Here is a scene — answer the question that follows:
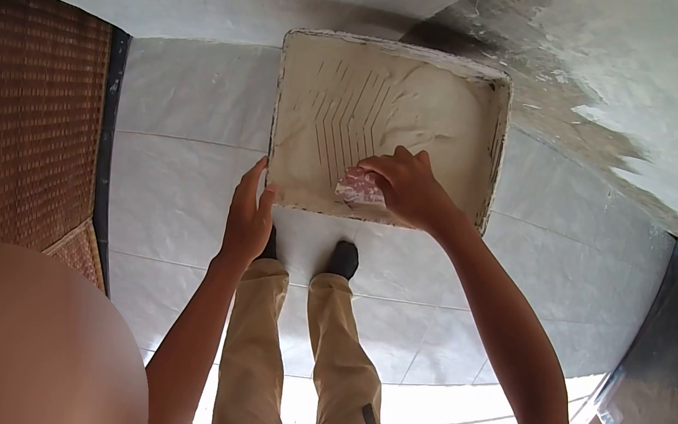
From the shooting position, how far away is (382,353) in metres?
1.192

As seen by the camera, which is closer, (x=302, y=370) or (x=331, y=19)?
(x=331, y=19)

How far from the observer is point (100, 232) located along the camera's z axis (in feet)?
3.084

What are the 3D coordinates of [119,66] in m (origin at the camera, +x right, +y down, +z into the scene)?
(-0.665, -0.484, 0.814)

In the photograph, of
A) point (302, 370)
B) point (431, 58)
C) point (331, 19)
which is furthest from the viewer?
point (302, 370)

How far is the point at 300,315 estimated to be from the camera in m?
1.093

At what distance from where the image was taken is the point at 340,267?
1.067 metres

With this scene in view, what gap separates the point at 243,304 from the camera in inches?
33.00

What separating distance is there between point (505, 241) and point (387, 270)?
48.5cm

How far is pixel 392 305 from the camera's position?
1151 millimetres

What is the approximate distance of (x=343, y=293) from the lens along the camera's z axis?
992 mm

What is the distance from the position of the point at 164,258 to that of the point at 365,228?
66.6 cm

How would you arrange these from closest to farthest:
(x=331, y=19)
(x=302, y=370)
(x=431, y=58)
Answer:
(x=431, y=58)
(x=331, y=19)
(x=302, y=370)

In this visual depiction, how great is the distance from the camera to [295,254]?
1039mm

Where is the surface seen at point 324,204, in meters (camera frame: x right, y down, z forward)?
(-0.022, -0.011, 0.517)

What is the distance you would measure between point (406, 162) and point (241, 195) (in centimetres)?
23.1

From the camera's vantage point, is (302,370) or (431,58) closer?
(431,58)

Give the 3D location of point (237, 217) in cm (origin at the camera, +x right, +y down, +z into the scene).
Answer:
(-14.0, 0.6, 45.0)

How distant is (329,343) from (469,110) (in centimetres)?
62.2

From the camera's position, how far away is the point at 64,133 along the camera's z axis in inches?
25.40

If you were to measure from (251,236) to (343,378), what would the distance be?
440 millimetres

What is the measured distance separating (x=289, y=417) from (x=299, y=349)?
17.78 inches
